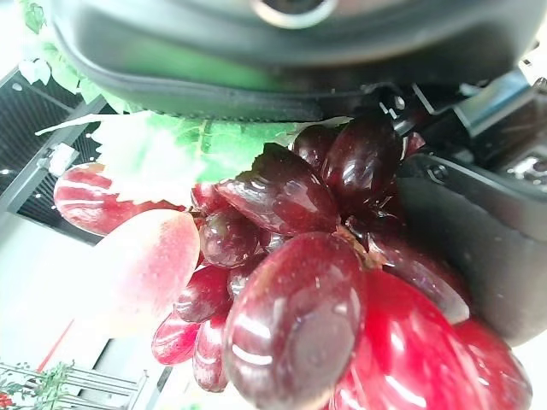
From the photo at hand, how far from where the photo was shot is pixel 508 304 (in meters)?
0.063

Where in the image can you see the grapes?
(299, 299)

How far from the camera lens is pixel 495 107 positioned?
52mm

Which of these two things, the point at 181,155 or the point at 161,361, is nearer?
the point at 181,155

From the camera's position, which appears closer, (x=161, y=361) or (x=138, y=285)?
(x=138, y=285)

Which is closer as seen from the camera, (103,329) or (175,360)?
(103,329)

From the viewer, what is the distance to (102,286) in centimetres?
6.2

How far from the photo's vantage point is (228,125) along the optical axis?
0.066 meters

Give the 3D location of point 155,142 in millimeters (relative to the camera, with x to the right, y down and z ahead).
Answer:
(-34, -19, 68)

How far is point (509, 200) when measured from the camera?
5.0 centimetres

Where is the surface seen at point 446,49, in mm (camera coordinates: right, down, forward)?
(27, -28, 44)

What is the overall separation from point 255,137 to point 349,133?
25 millimetres

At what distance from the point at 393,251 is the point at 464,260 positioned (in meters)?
0.017

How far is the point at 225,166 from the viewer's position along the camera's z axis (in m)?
0.064

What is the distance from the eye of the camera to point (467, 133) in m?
0.055

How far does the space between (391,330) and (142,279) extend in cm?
5.8

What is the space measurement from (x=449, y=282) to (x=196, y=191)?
72mm

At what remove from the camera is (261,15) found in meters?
0.041
